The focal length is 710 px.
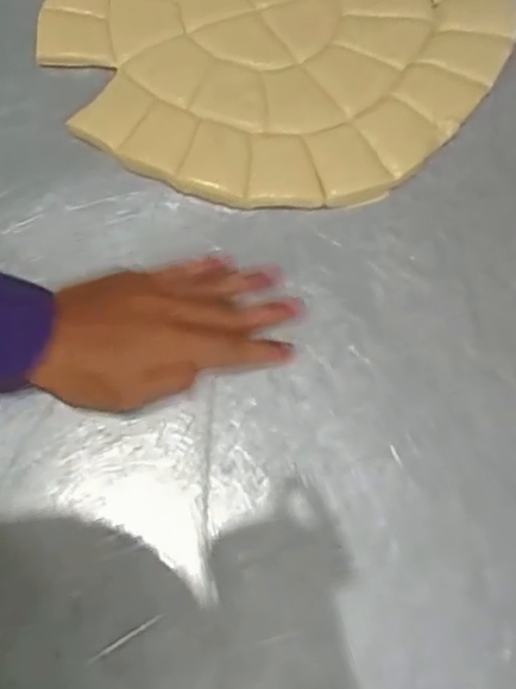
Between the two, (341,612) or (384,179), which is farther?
(384,179)

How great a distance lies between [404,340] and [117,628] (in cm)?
21.9

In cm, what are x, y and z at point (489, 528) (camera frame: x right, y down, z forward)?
(11.8, 9.1, 40.7)

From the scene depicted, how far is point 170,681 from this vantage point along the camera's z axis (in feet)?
1.23

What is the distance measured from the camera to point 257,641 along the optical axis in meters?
0.38

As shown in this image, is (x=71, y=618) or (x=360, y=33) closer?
(x=71, y=618)

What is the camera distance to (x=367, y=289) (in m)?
0.44

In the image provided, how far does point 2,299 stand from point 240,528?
174mm

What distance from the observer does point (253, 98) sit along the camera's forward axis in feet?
1.51

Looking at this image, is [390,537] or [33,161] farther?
[33,161]

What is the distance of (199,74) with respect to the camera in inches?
18.24

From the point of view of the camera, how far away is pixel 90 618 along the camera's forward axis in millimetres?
377

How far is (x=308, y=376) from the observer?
42.1 cm

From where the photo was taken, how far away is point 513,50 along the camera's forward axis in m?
0.49

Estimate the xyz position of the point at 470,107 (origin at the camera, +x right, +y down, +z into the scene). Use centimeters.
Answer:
(14.0, -15.8, 46.9)

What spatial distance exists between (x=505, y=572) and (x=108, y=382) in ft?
0.74

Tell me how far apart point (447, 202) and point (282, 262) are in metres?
0.11

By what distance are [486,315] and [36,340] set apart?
0.857 ft

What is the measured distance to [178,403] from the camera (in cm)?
41.2

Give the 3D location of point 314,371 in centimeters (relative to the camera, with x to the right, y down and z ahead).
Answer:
(3.1, 1.3, 42.2)

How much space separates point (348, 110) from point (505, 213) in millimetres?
118
